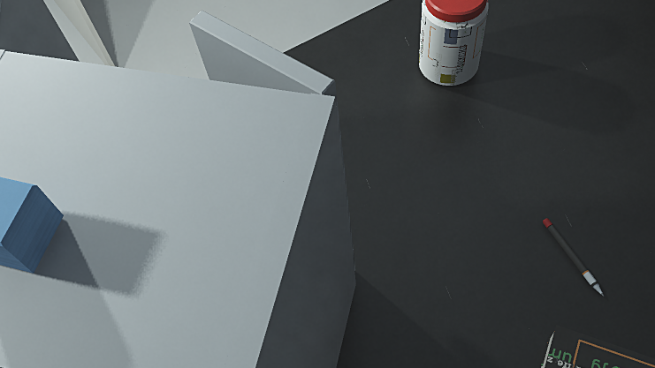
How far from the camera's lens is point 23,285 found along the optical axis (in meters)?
0.381

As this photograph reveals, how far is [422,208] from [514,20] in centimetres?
29.7

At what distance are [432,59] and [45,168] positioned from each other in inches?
19.17

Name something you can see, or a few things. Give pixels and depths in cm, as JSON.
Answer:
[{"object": "cube", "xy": [3, 221], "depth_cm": 35.9}, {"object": "pen", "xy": [572, 255], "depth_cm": 68.7}, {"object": "jar", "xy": [453, 27], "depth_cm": 73.0}]

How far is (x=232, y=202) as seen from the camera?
15.68 inches

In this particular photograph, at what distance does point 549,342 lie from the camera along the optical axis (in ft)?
2.121

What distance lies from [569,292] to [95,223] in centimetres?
47.4

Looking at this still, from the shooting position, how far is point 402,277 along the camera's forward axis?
69.6 cm

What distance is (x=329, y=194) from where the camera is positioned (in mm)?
468

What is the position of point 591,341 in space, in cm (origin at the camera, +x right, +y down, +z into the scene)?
(23.9, 14.3, 61.5)

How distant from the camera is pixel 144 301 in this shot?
0.370 meters

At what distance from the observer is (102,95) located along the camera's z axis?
17.66 inches

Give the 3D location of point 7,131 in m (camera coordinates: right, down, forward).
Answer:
(-0.208, -0.034, 0.439)

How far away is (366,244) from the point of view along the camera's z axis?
0.718 meters
